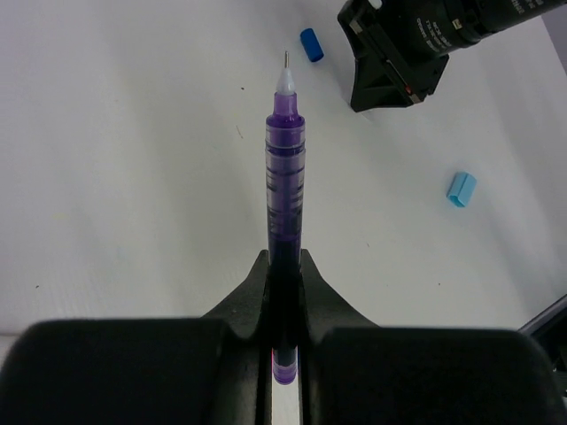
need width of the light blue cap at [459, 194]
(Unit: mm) ~25 millimeters
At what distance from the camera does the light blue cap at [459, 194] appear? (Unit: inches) ~15.5 inches
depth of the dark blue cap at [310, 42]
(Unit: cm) ~36.0 centimeters
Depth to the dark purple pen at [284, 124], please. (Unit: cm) ~8.0 centimeters
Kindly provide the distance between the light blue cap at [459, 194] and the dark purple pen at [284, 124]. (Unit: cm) ~36.9 centimeters
